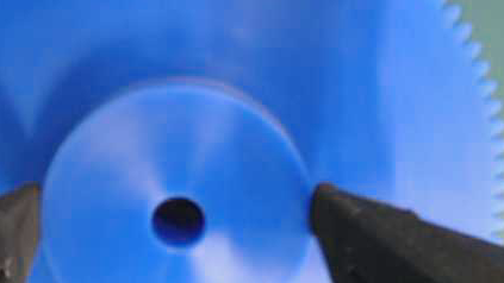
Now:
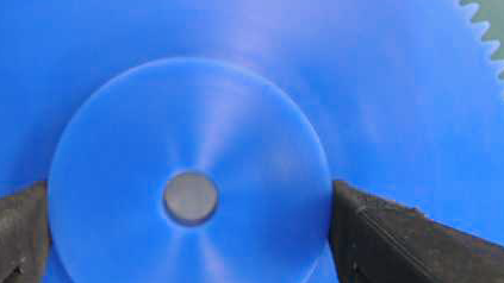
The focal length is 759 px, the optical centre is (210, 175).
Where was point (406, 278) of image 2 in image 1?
on the gripper
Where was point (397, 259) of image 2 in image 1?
on the gripper
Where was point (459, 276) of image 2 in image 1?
on the gripper
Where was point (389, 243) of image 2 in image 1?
on the gripper
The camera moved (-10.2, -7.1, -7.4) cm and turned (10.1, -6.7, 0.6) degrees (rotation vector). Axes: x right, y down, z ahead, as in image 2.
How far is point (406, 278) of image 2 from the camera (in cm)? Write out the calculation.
Match in image 1: it moves with the camera, so can't triangulate
Depth: about 11.3 cm
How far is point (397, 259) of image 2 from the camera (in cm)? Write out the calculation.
Match in image 1: it moves with the camera, so can't triangulate
Depth: about 11.7 cm
